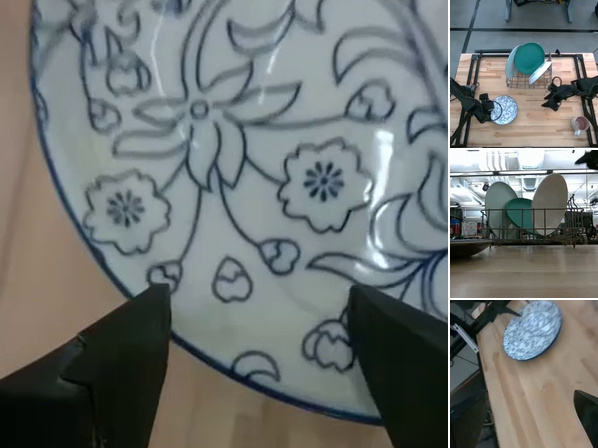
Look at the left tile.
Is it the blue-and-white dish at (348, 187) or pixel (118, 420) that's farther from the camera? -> The blue-and-white dish at (348, 187)
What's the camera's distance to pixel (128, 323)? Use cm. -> Roughly 8.0 cm
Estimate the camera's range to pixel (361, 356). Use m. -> Roughly 0.097 m
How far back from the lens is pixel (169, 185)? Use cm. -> Roughly 11.9 cm
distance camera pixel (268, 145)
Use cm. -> Roughly 11.6 cm
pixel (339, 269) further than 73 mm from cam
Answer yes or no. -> Yes
